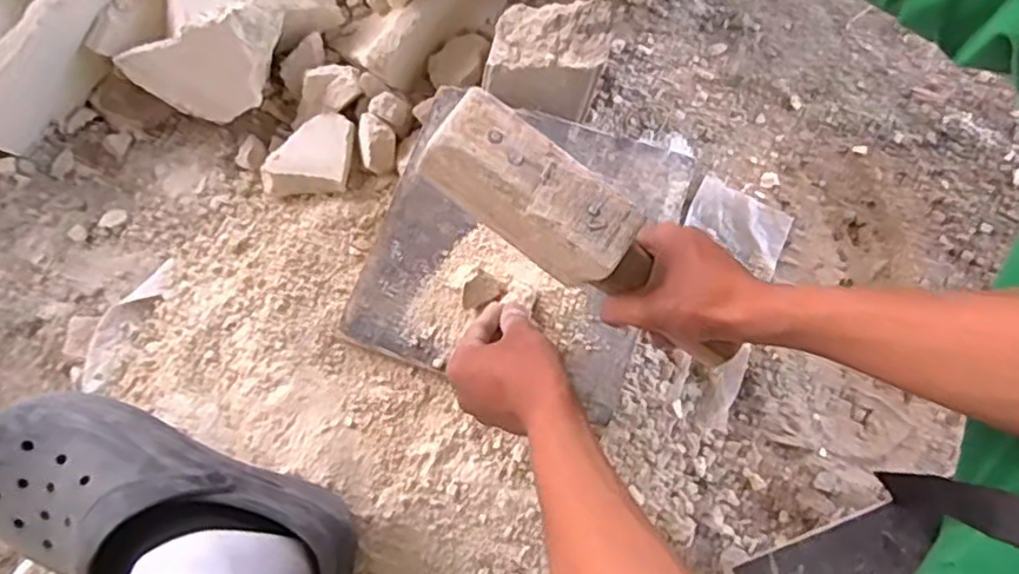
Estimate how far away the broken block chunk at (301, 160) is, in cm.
65.3
